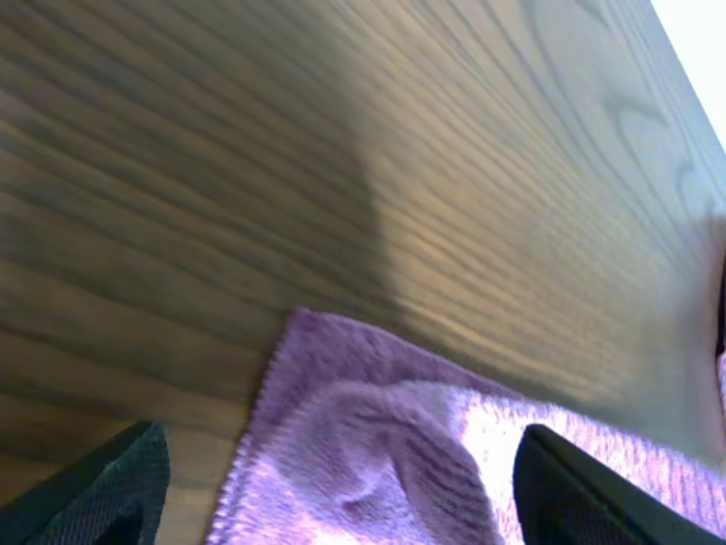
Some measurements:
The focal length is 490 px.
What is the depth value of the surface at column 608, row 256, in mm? Maybe 284 mm.
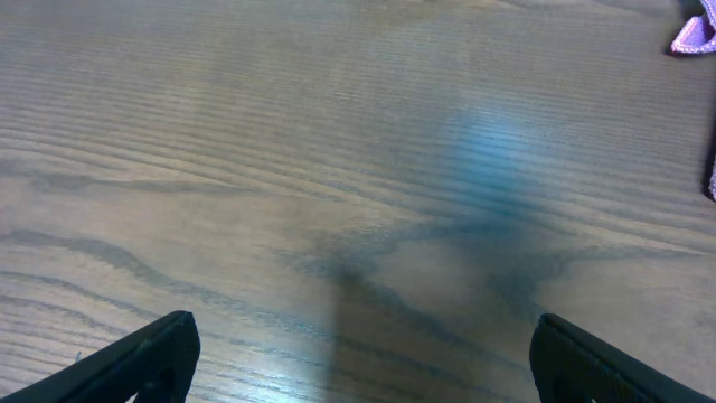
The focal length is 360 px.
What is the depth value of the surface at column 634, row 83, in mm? Maybe 239 mm.
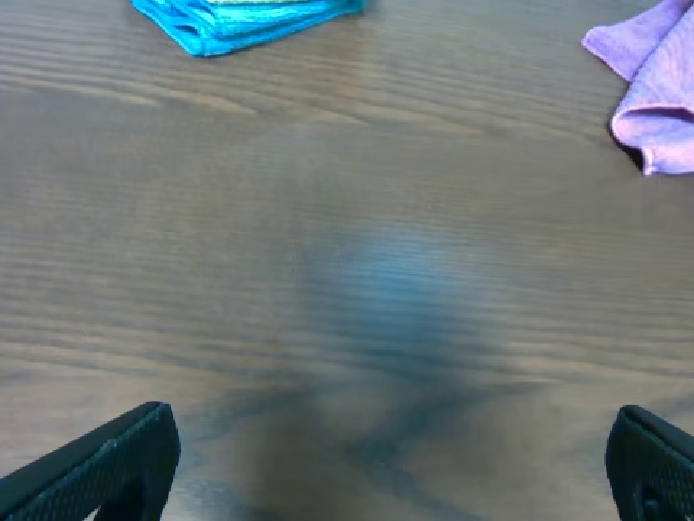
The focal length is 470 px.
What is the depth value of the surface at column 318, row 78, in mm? Maybe 346 mm.
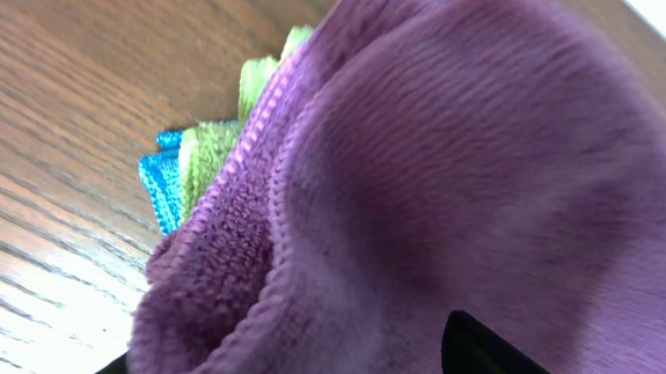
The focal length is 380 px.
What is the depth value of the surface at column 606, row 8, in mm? Maybe 236 mm.
